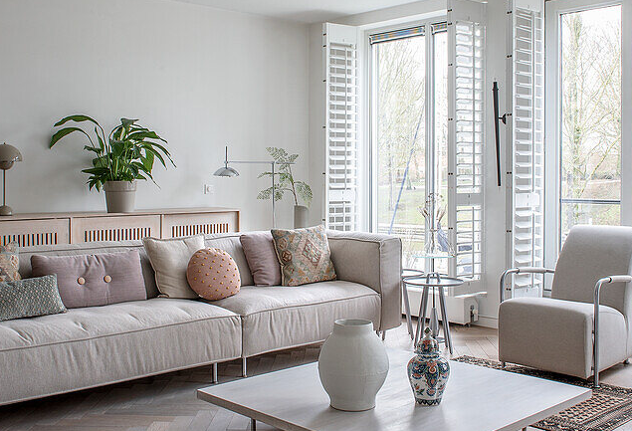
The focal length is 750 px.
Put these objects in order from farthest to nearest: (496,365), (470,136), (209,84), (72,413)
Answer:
(209,84), (470,136), (496,365), (72,413)

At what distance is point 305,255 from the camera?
4832mm

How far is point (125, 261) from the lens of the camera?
14.0 feet

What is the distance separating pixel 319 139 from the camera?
7000 mm

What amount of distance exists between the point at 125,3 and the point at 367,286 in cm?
299

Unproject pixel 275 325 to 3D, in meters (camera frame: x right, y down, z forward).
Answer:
(-0.23, 0.62, 4.27)

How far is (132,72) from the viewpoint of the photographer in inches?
234

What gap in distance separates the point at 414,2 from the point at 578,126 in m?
1.78

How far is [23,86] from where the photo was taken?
539 cm

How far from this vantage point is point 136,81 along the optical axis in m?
5.98

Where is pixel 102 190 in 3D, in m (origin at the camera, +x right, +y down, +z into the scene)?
(-1.64, -0.19, 5.76)

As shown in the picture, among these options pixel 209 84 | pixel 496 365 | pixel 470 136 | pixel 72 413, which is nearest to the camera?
pixel 72 413

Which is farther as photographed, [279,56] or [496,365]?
[279,56]

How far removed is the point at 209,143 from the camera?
21.2ft

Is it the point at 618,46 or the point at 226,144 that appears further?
the point at 226,144

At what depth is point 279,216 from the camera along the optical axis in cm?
692

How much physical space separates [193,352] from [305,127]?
357 centimetres

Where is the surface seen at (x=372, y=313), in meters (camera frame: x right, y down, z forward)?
(0.36, 0.61, 4.75)

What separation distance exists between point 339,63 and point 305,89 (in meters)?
0.70

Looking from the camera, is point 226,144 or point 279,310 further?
point 226,144

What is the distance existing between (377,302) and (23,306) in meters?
2.14

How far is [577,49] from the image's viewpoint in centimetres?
533

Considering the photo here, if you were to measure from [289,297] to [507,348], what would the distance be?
129 centimetres
